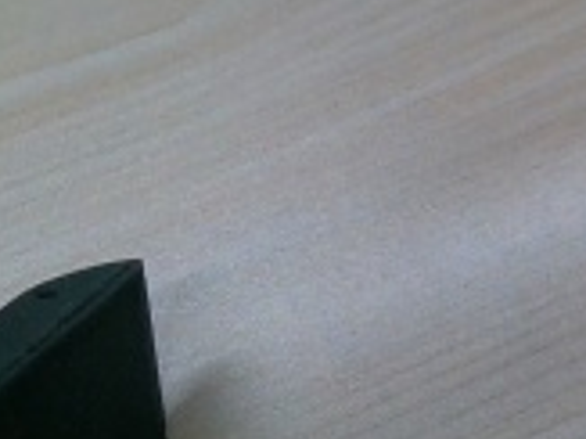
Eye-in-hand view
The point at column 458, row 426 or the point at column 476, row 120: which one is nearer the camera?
Between the point at column 458, row 426 and the point at column 476, row 120, the one that comes first in depth is the point at column 458, row 426.
